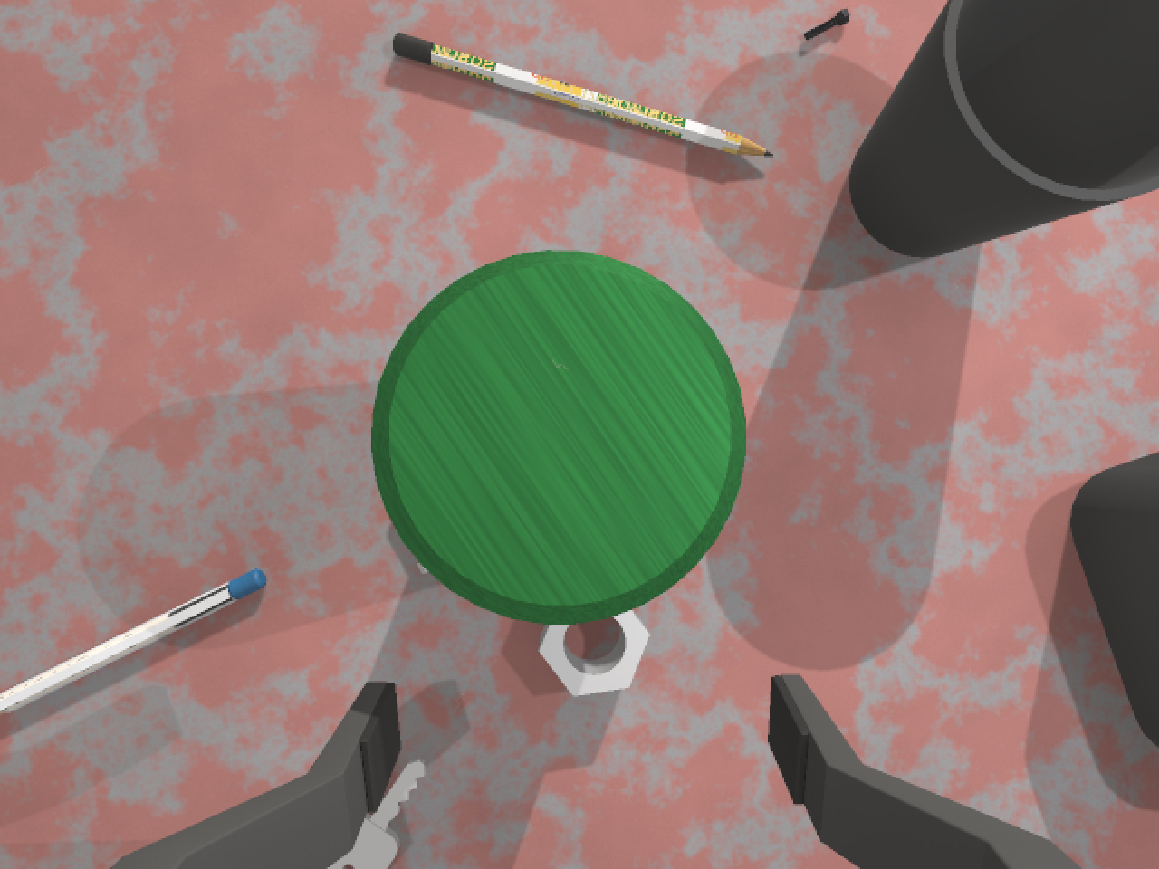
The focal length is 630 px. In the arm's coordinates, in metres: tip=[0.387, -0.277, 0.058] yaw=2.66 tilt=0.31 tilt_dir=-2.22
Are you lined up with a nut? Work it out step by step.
Nut: at (602, 668)
Where the gripper would land: (568, 612)
Offset right in the image ≈ 0.011 m
Offset up in the image ≈ -0.017 m
Image right, in the arm's axes = (cos(yaw), sin(yaw)) = (cos(2.66), sin(2.66)) = (-0.886, 0.463)
Image up, in the arm's axes = (-sin(yaw), cos(yaw)) = (-0.463, -0.886)
Move = offset right × image right + offset up × image up = 0.011 × (-0.886, 0.463) + (-0.017) × (-0.463, -0.886) = (-0.002, 0.020) m
Target = tip + move = (0.387, -0.277) + (-0.002, 0.020) = (0.385, -0.257) m
Distance to move = √((-0.002)² + 0.020²) = 0.02010 m
Lined up (within 0.02 m)? 0.02010 ≥ 0.02, so no
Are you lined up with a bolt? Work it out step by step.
Bolt: at (828, 24)
Where the gripper would land: (568, 612)
Offset right in the image ≈ 0.103 m
Offset up in the image ≈ 0.219 m
Image right, in the arm's axes = (cos(yaw), sin(yaw)) = (cos(2.66), sin(2.66)) = (-0.886, 0.463)
Image up, in the arm's axes = (-sin(yaw), cos(yaw)) = (-0.463, -0.886)
Move = offset right × image right + offset up × image up = 0.103 × (-0.886, 0.463) + 0.219 × (-0.463, -0.886) = (-0.193, -0.146) m
Target = tip + move = (0.387, -0.277) + (-0.193, -0.146) = (0.194, -0.423) m
Distance to move = √((-0.193)² + (-0.146)²) = 0.242 m
Lined up (within 0.02 m)? 0.242 ≥ 0.02, so no
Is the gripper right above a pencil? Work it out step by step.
Pencil: at (131, 641)
Where the gripper would land: (568, 612)
Offset right in the image ≈ -0.146 m
Offset up in the image ≈ -0.003 m
Image right, in the arm's axes = (cos(yaw), sin(yaw)) = (cos(2.66), sin(2.66)) = (-0.886, 0.463)
Image up, in the arm's axes = (-sin(yaw), cos(yaw)) = (-0.463, -0.886)
Move = offset right × image right + offset up × image up = -0.146 × (-0.886, 0.463) + (-0.003) × (-0.463, -0.886) = (0.131, -0.065) m
Target = tip + move = (0.387, -0.277) + (0.131, -0.065) = (0.518, -0.342) m
Distance to move = √(0.131² + (-0.065)²) = 0.146 m
Lined up (within 0.02 m)? 0.146 ≥ 0.02, so no
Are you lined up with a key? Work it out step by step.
Key: at (377, 831)
Where the gripper would land: (568, 612)
Offset right in the image ≈ -0.066 m
Offset up in the image ≈ -0.071 m
Image right, in the arm's axes = (cos(yaw), sin(yaw)) = (cos(2.66), sin(2.66)) = (-0.886, 0.463)
Image up, in the arm's axes = (-sin(yaw), cos(yaw)) = (-0.463, -0.886)
Move = offset right × image right + offset up × image up = -0.066 × (-0.886, 0.463) + (-0.071) × (-0.463, -0.886) = (0.091, 0.032) m
Target = tip + move = (0.387, -0.277) + (0.091, 0.032) = (0.478, -0.245) m
Distance to move = √(0.091² + 0.032²) = 0.096 m
Lined up (within 0.02 m)? 0.096 ≥ 0.02, so no
